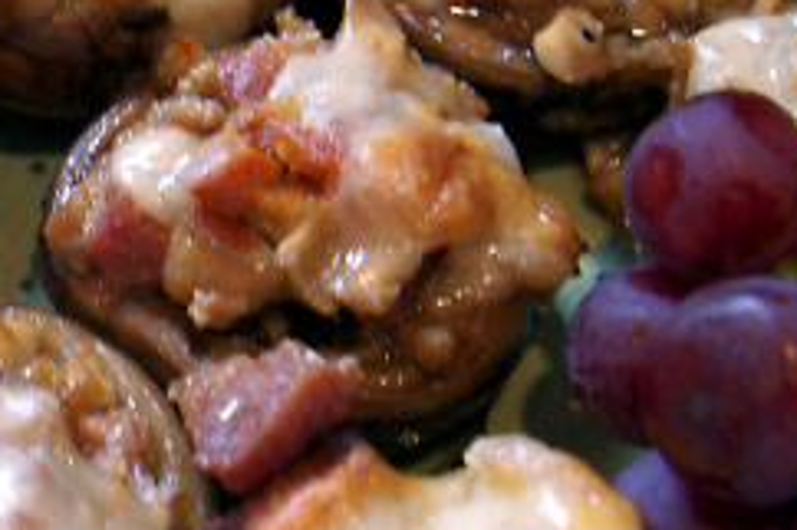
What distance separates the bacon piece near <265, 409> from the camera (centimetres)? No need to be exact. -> 22cm
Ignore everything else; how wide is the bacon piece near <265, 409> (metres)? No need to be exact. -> 0.01m
